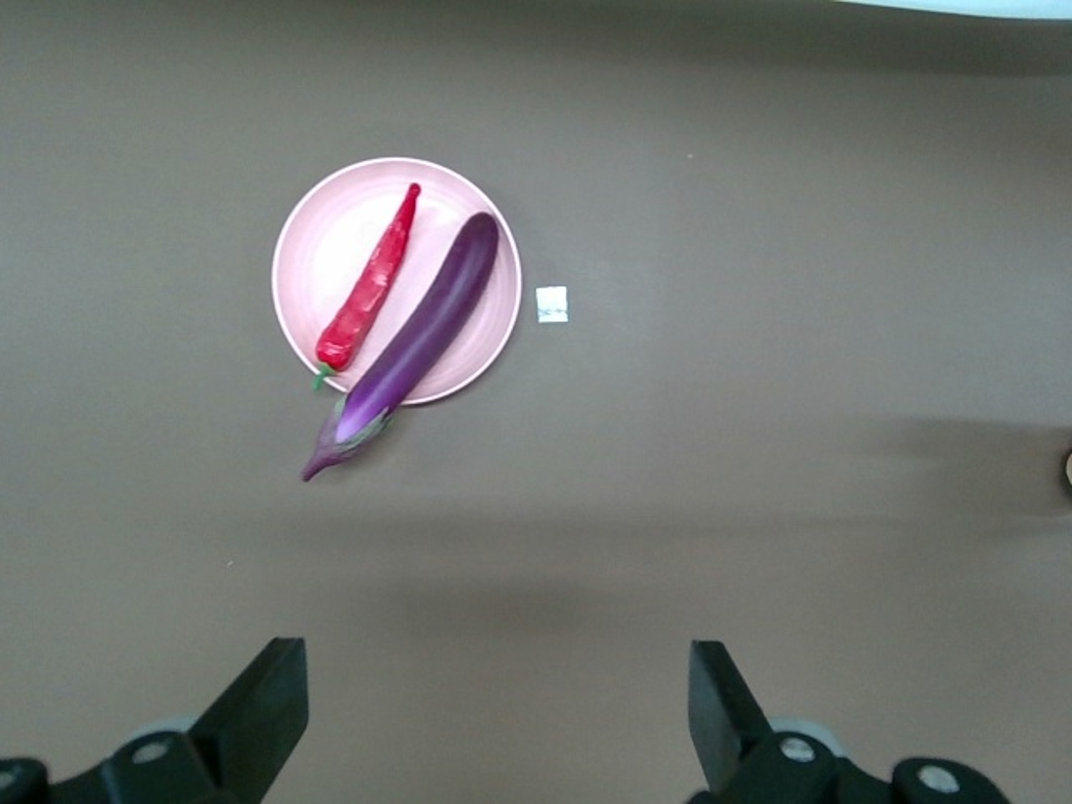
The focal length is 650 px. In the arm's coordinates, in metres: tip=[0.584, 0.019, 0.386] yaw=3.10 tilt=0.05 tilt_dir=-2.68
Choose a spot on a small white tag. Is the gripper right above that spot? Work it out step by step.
Small white tag: at (553, 304)
Where the gripper would land: (508, 454)
Error right in the picture ≈ 0.042 m
Error up in the picture ≈ 0.127 m
Picture right, in the arm's axes = (cos(yaw), sin(yaw)) = (cos(3.10), sin(3.10)) = (-0.999, 0.042)
Picture up, in the arm's axes = (-sin(yaw), cos(yaw)) = (-0.042, -0.999)
Move = error right · picture right + error up · picture up = 0.042 · (-0.999, 0.042) + 0.127 · (-0.042, -0.999) = (-0.047, -0.125) m
Target = tip + move = (0.584, 0.019) + (-0.047, -0.125) = (0.537, -0.106) m
Length of the move = √((-0.047)² + (-0.125)²) = 0.134 m
Lined up (within 0.02 m)? 0.134 ≥ 0.02, so no
